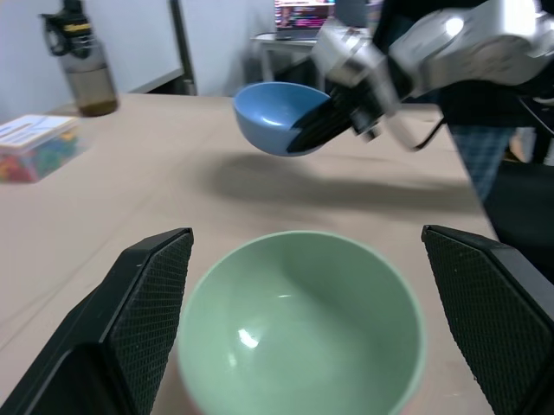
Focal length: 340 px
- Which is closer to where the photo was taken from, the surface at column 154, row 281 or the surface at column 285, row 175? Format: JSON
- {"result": "surface at column 154, row 281"}
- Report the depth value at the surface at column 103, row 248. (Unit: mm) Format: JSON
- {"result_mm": 354}
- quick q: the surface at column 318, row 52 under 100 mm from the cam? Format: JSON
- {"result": false}
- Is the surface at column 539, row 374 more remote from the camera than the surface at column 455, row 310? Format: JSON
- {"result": false}
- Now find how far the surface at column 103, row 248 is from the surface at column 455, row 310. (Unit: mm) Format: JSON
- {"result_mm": 352}
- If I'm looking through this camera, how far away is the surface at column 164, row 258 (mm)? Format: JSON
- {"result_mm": 79}
